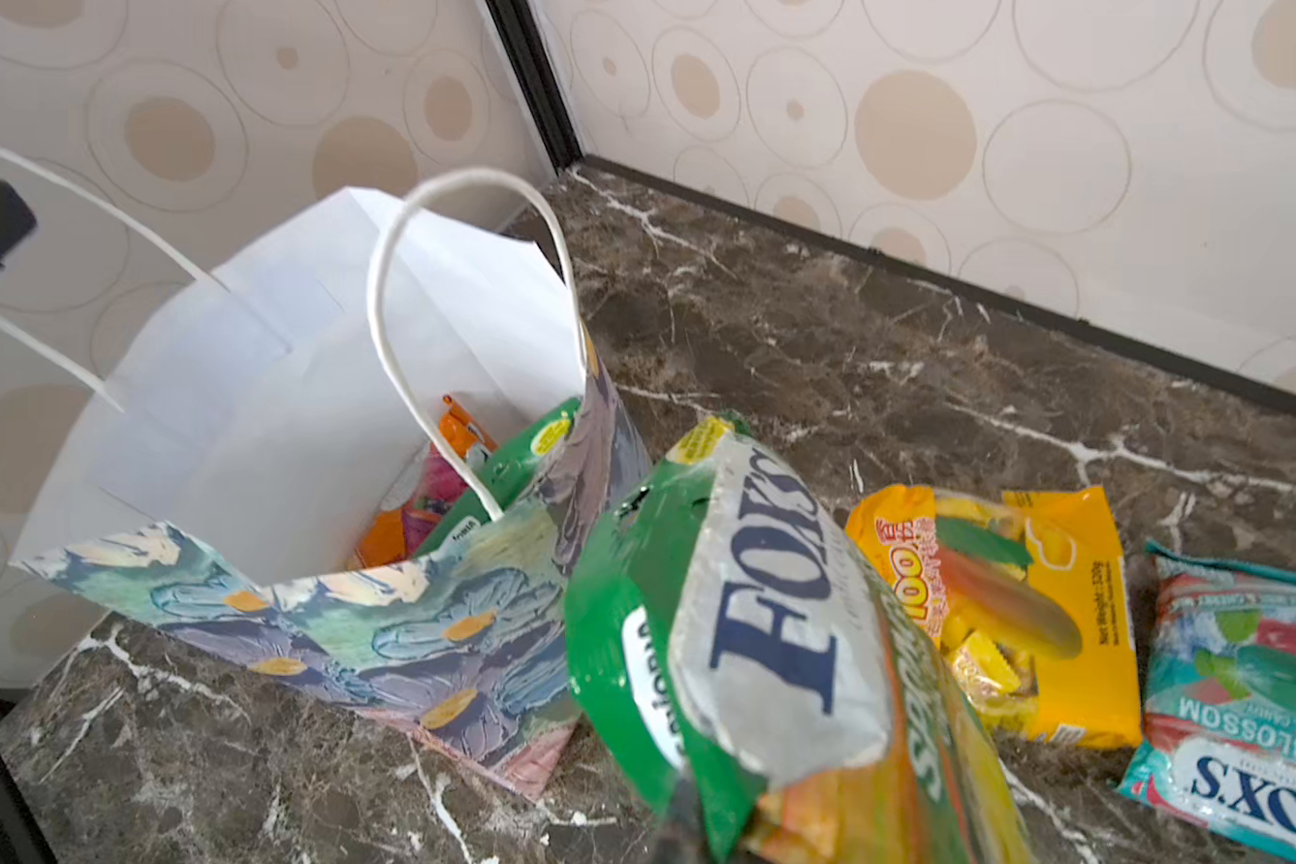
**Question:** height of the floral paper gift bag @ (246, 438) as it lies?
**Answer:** 26.7cm

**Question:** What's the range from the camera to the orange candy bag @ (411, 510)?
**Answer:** 39.7cm

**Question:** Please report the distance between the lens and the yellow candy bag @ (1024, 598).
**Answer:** 36.1cm

